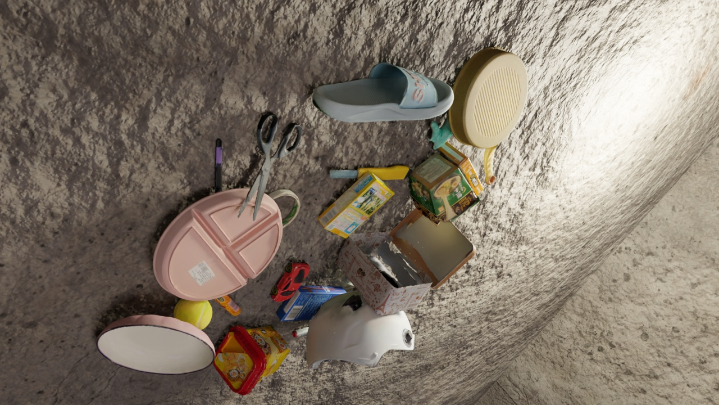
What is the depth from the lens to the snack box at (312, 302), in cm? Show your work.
Edge pixels: (277, 316), (346, 291)
Real span parallel to the image plane ≈ 16.5 cm
Span in the image = √((346 − 277)² + (316 − 291)²) = 73 px
Focal length ≈ 520 px
Distance from the camera = focal length × real span ÷ span in the image = 520 × 16.5 ÷ 73 = 117.5 cm
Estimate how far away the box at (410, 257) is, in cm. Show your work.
Edge pixels: (365, 303), (457, 227)
Real span parallel to the image plane ≈ 25.8 cm
Span in the image = √((457 − 365)² + (303 − 227)²) = 119 px
Distance from the camera = focal length × real span ÷ span in the image = 520 × 25.8 ÷ 119 = 112.7 cm
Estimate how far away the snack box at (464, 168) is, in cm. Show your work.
Edge pixels: (444, 143), (483, 190)
Real span parallel to the image plane ≈ 13.2 cm
Span in the image = √((483 − 444)² + (190 − 143)²) = 61 px
Distance from the camera = focal length × real span ÷ span in the image = 520 × 13.2 ÷ 61 = 112.5 cm
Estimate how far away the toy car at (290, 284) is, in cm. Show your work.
Edge pixels: (303, 261), (275, 301)
Real span parallel to the image plane ≈ 10.0 cm
Span in the image = √((303 − 275)² + (301 − 261)²) = 49 px
Distance from the camera = focal length × real span ÷ span in the image = 520 × 10.0 ÷ 49 = 106.1 cm
